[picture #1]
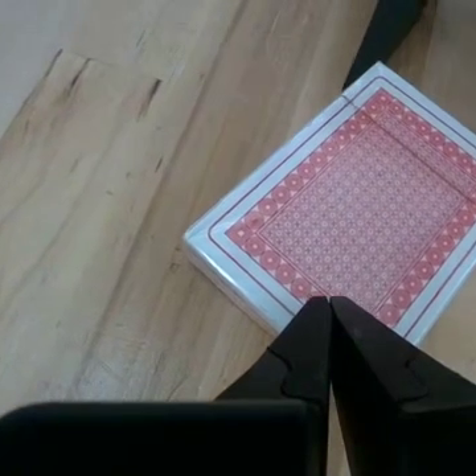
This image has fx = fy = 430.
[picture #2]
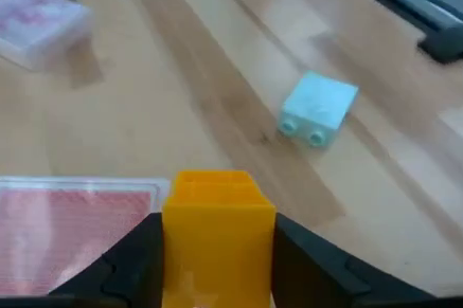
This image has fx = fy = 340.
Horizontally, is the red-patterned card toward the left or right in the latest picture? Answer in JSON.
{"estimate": "left"}
